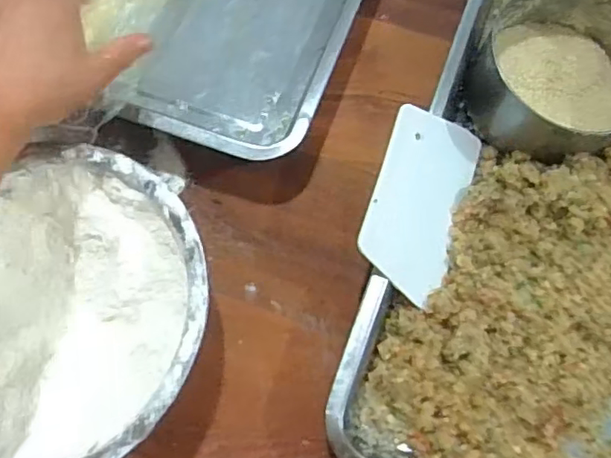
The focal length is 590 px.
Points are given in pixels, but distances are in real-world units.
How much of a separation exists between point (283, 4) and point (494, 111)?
22.6 cm

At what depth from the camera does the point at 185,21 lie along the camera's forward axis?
1.775ft

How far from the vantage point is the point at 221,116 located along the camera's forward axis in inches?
20.23

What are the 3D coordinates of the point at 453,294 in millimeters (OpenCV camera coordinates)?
(116, 49, 462)

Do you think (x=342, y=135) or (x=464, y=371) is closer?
(x=464, y=371)

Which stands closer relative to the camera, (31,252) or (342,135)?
(31,252)

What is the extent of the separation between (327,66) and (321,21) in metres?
0.09

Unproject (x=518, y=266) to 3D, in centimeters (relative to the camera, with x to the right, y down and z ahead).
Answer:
(17.0, 2.9, 46.8)

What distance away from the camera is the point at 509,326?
449 millimetres

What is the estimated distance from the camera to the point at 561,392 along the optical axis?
42.2cm

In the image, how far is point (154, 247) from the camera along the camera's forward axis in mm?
435

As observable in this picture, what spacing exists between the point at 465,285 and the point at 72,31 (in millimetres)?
335

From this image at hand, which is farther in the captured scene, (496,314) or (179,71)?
(179,71)

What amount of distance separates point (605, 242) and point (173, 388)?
0.35 metres

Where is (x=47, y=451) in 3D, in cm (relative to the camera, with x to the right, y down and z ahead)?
(-15.6, 13.3, 38.6)

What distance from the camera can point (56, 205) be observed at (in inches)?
17.69

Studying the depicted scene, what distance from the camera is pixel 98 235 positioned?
446mm

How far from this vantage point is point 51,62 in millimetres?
373

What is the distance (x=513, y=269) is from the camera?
0.47 m

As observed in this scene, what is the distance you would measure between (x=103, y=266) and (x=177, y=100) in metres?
0.16

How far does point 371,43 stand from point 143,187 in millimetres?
264
